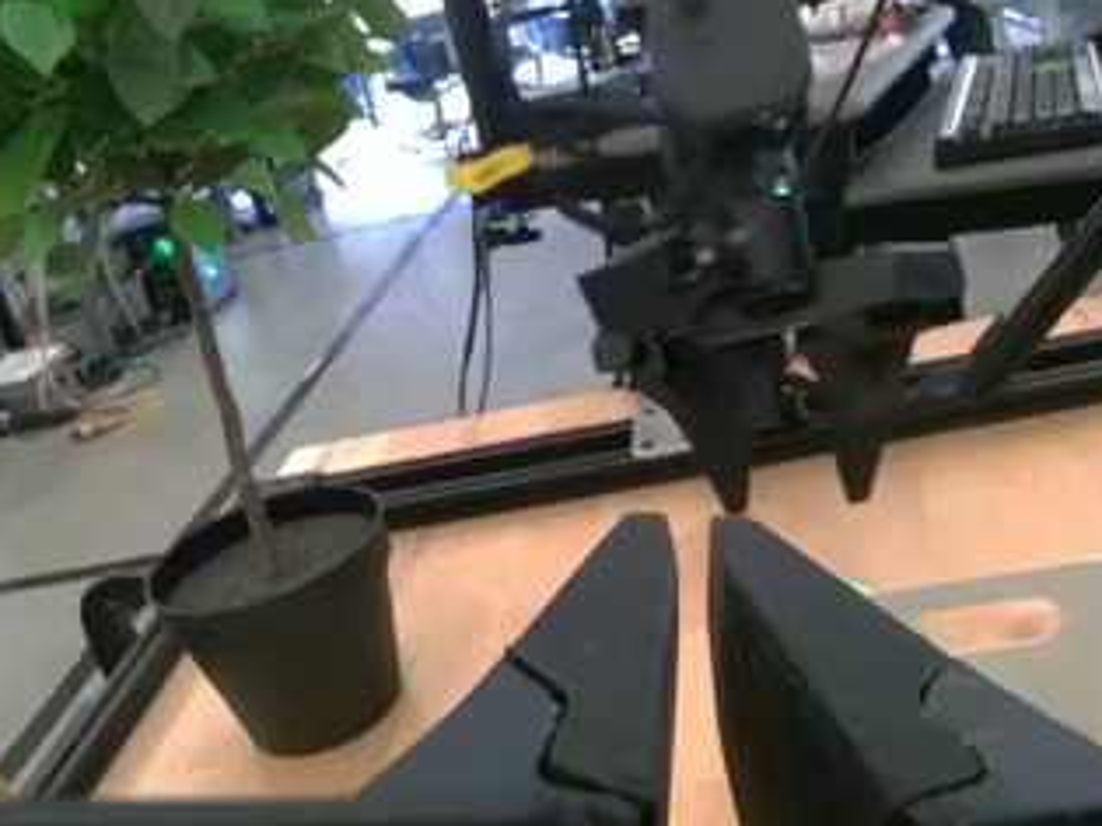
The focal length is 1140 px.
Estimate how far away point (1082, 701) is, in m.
0.44
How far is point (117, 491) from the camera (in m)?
3.48
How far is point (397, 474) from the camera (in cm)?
81.5
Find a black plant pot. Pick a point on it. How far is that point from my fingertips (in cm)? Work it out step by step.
Where the fingertips would meet: at (698, 576), depth ≈ 11.0 cm
Black plant pot: at (292, 649), depth ≈ 52.0 cm
Forward = object depth - fingertip depth = 52.0 - 11.0 = 41.0 cm
Right of the fingertips ≈ -14.8 cm
Down from the fingertips ≈ 10.5 cm
Distance = sqrt(forward^2 + right^2 + down^2) = sqrt(41.0^2 + (-14.8)^2 + 10.5^2) = 44.8 cm
